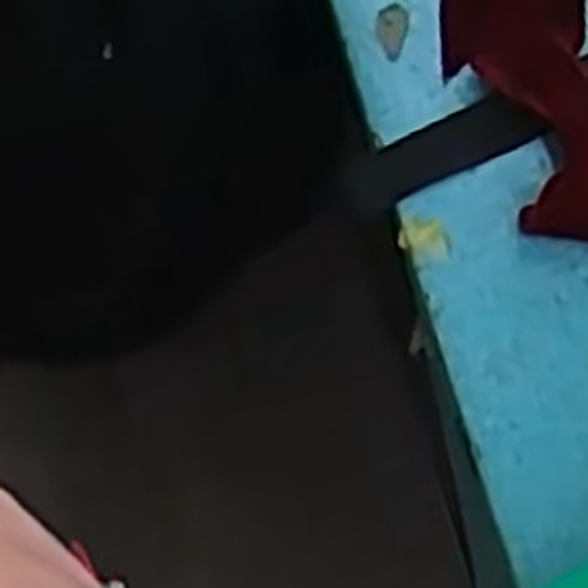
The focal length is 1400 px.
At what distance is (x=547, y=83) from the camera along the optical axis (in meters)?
0.598

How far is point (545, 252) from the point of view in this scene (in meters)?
0.579

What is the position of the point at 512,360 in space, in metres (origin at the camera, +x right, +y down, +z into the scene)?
(0.087, 0.026, 0.566)

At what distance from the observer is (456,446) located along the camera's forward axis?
1.850 ft

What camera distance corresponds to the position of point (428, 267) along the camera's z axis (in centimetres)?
57.9

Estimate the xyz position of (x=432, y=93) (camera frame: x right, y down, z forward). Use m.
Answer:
(0.060, -0.087, 0.602)

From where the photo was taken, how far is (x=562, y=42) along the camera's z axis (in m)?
0.604

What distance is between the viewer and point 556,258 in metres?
0.578

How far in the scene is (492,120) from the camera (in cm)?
59.6

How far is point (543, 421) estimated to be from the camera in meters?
0.561

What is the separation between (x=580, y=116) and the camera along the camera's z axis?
595 millimetres
